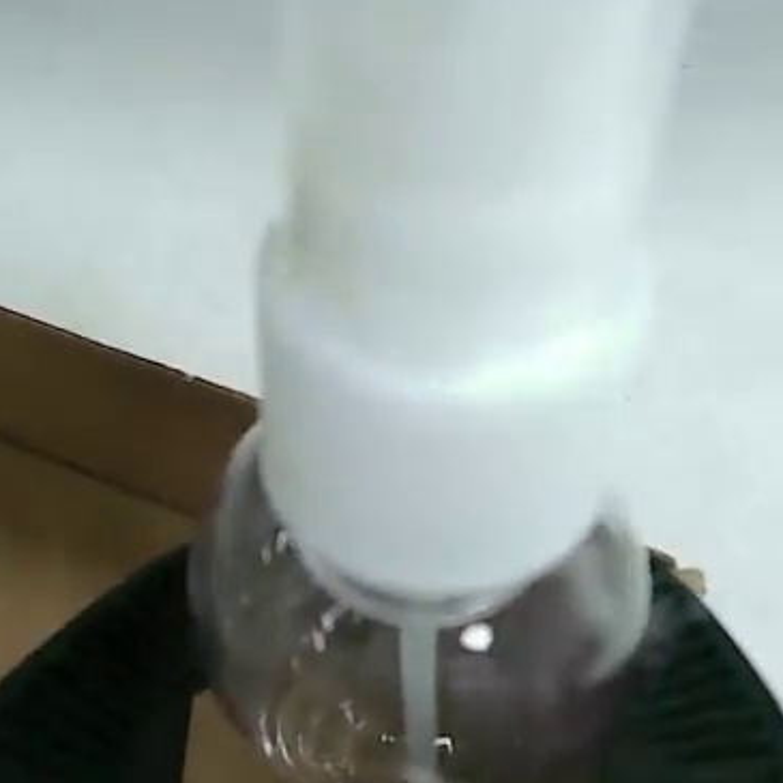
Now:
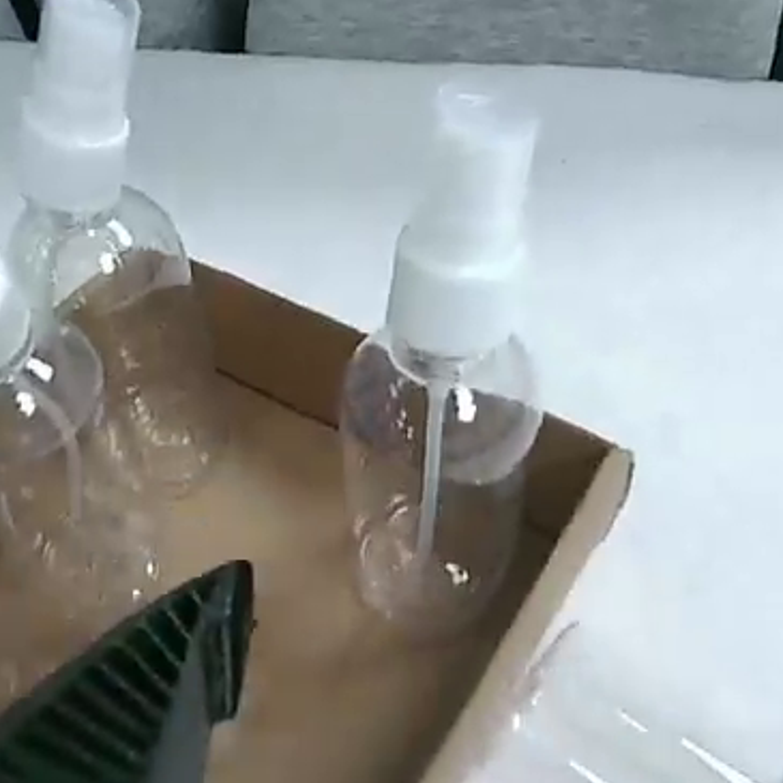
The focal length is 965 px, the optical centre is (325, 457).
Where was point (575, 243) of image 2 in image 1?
[669, 192]
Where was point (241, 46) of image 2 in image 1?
out of view
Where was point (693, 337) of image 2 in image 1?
out of view
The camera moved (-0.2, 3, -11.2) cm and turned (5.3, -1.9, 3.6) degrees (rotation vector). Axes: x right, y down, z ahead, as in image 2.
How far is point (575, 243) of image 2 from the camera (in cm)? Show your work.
Same point in image 1: (669, 192)
Lens distortion: small
Corrected for the turn = (669, 192) rotated by (-5.3, 1.9, -3.6) degrees = (683, 262)
Parallax in x = 683 − 575 = 108 px
Pixels from centre = 683 − 325 = 358 px
Depth = (focal length × move right − pixels from centre × move ahead) / parallax = (965 × (-0.2) − 358 × (-11.2)) / 108 = (-193 − (-4009.6)) / 108 = 3816.6 / 108 = 35.3 cm
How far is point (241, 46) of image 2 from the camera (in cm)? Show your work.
Same point in image 1: out of view, so can't triangulate
Depth by eye ≈ 44.9 cm
